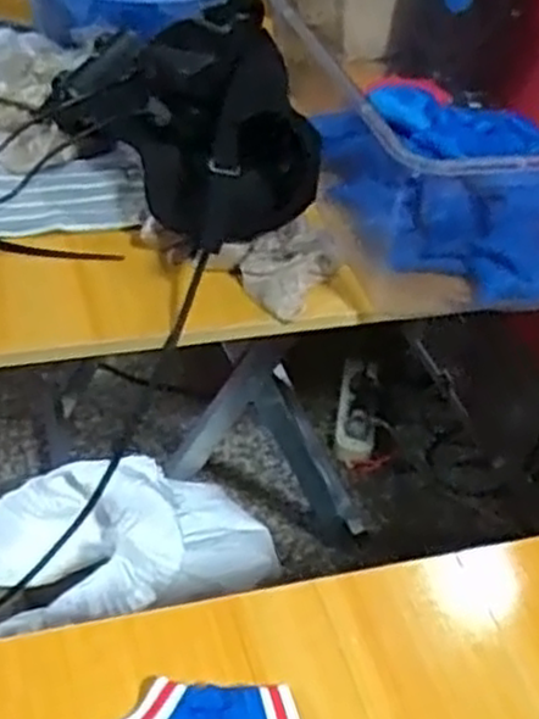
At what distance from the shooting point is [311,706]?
45.3 cm

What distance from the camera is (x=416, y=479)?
53.12 inches

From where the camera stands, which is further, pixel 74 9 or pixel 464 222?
pixel 74 9

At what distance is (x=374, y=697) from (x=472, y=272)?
348mm

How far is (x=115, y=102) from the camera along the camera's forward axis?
745 mm

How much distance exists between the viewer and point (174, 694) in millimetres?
434

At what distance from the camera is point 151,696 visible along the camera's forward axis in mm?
435

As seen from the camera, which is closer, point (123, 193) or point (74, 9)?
point (123, 193)

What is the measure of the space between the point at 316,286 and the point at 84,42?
381 mm

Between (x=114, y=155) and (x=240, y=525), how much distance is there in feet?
1.261

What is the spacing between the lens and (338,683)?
0.467m

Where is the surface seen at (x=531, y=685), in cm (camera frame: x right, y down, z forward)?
(13.6, 17.0, 47.1)

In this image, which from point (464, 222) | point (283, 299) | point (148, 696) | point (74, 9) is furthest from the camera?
point (74, 9)

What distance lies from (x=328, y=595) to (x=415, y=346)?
2.880 ft

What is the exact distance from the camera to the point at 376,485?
1.257 metres

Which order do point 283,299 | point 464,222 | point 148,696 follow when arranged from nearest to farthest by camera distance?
point 148,696
point 283,299
point 464,222

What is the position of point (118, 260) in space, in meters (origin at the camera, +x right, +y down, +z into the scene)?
(-0.116, -0.076, 0.668)

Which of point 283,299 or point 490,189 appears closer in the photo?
point 283,299

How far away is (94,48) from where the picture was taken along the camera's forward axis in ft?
2.682

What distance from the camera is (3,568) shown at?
2.749 ft

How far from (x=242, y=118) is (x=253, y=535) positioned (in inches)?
16.74

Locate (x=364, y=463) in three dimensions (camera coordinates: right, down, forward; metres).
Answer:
(0.134, 0.149, 1.279)

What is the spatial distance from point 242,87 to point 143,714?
46.6cm
